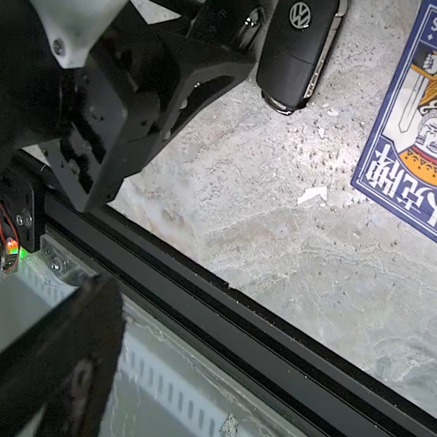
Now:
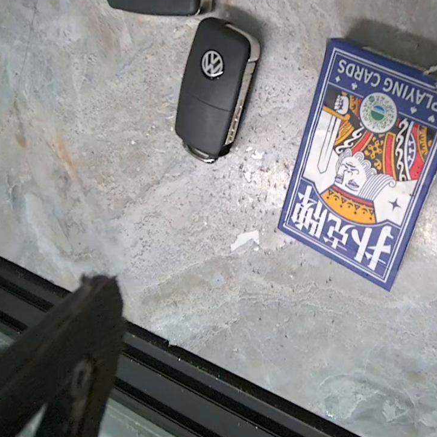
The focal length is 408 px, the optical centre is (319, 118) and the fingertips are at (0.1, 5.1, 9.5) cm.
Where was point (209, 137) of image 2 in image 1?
[289, 89]
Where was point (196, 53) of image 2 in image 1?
[285, 4]
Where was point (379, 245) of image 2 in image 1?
out of view
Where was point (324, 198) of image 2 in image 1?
[402, 158]
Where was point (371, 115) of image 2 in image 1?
out of view
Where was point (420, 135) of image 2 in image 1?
out of view
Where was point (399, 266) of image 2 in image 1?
out of view
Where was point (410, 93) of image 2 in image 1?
out of view
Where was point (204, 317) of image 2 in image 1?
[264, 265]
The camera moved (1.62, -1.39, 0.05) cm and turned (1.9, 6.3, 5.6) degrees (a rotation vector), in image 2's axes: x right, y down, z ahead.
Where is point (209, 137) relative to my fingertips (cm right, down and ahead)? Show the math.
In image 1: (289, 89)
Lens distortion: small
Corrected for the turn = (289, 89) rotated by (-1.9, -6.3, -5.6) degrees = (241, 108)
Parallax in x = 241 - 209 = 32 px
Pixels from centre = 241 - 319 = -78 px
Depth = (focal length × move right - pixels from centre × move ahead) / parallax = (408 × 1.62 - (-78) × 0.05) / 32 = (660.96 - (-3.9)) / 32 = 664.86 / 32 = 20.8 cm
Right of the camera = (x - centre x) × depth / focal length = (209 - 319) × 20.8 / 408 = -5.6 cm
Down from the camera = (y - centre y) × depth / focal length = (137 - 118) × 20.8 / 408 = 1.0 cm
From the fingertips = (right, down, depth) - fingertips = (-5.6, 1.0, 20.8) - (0.1, 5.1, 9.5) = (-5.7, -4.1, 11.3) cm
Between the fingers? no
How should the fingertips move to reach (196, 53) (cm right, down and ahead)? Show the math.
In image 1: (285, 4)
Lens distortion: small
Corrected for the turn = (285, 4) rotated by (-1.9, -6.3, -5.6) degrees = (229, 23)
Parallax in x = 229 - 196 = 33 px
Pixels from centre = 229 - 319 = -90 px
Depth = (focal length × move right - pixels from centre × move ahead) / parallax = (408 × 1.62 - (-90) × 0.05) / 33 = (660.96 - (-4.5)) / 33 = 665.46 / 33 = 20.2 cm
Right of the camera ≈ -6.1 cm
Down from the camera ≈ -3.0 cm
From the fingertips = (right, down, depth) - fingertips = (-6.1, -3.0, 20.2) - (0.1, 5.1, 9.5) = (-6.2, -8.1, 10.7) cm
Between the fingers? no
